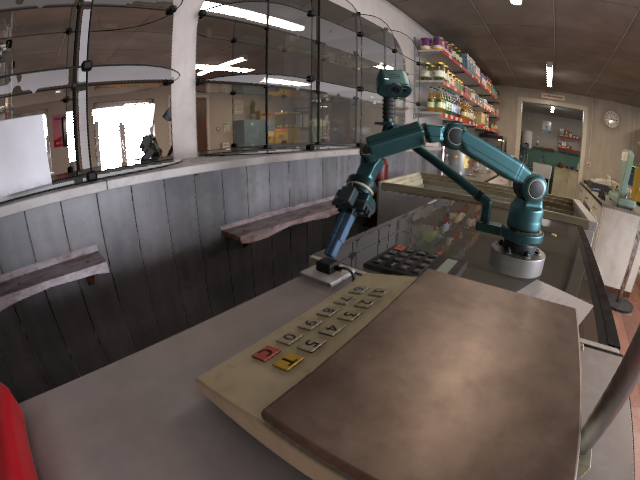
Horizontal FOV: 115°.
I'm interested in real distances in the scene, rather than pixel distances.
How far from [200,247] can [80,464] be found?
1026mm

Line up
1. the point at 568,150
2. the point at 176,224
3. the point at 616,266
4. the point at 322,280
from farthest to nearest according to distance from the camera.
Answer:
the point at 568,150, the point at 616,266, the point at 176,224, the point at 322,280

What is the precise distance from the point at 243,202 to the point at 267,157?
0.376 meters

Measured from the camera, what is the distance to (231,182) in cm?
123.8

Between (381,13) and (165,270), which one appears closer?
(165,270)

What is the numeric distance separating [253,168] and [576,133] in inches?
356.88

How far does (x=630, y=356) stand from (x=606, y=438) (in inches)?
7.74

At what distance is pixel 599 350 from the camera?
1.203 ft

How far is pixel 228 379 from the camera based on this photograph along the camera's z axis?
12.08 inches

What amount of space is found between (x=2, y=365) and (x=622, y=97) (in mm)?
6118

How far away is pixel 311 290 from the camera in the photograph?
60.8cm

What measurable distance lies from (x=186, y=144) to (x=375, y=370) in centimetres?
104.4

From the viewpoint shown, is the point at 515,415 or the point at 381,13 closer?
the point at 515,415

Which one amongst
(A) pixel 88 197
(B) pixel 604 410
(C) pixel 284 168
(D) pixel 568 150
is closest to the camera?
(B) pixel 604 410

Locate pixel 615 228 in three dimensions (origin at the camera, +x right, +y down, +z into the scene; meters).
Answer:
(2.822, -0.110, 2.111)

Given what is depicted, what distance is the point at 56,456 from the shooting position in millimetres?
206

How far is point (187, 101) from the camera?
999mm

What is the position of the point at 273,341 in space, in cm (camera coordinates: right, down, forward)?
(-5.8, 12.6, 37.9)

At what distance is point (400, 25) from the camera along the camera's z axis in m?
1.971

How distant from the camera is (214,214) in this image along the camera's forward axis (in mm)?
1209

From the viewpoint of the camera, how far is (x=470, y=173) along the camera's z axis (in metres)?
3.287

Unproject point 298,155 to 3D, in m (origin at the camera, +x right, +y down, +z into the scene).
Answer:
(-0.075, -0.296, 1.089)
